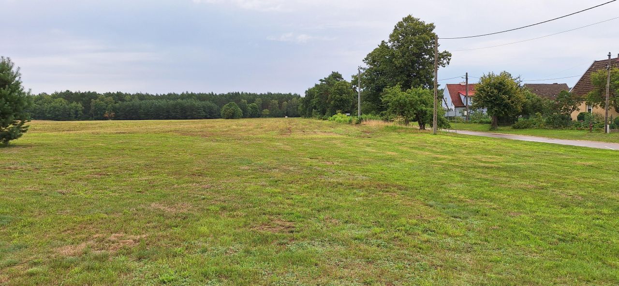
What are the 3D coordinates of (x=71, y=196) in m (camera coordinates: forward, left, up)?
(6.52, 4.57, -1.03)

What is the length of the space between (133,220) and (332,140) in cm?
1673

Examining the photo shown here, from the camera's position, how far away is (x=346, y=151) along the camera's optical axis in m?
15.0

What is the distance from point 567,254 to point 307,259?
9.85ft

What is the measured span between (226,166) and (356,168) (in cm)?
399

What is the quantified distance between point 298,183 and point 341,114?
2059 inches

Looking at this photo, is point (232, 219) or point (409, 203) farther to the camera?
point (409, 203)

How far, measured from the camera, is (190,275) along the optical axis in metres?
3.39

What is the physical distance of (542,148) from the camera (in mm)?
15711

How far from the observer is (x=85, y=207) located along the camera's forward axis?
5805mm

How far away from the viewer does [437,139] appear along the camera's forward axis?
20.9 m

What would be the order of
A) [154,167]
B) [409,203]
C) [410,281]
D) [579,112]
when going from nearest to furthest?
[410,281] < [409,203] < [154,167] < [579,112]

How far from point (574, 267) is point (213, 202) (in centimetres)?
529

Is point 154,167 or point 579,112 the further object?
point 579,112

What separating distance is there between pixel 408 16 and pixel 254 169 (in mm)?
37270

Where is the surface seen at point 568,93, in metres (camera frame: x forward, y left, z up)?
(33.72, -25.76, 4.95)

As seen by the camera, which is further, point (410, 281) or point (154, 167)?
point (154, 167)

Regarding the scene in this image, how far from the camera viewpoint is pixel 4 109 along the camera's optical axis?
15078mm

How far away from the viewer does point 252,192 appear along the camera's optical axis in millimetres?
7086

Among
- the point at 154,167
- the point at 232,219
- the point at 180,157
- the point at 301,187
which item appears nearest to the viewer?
the point at 232,219

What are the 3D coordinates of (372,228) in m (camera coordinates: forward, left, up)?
(4.84, -0.89, -1.21)

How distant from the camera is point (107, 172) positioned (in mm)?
9266

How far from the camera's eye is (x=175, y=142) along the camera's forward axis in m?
19.6
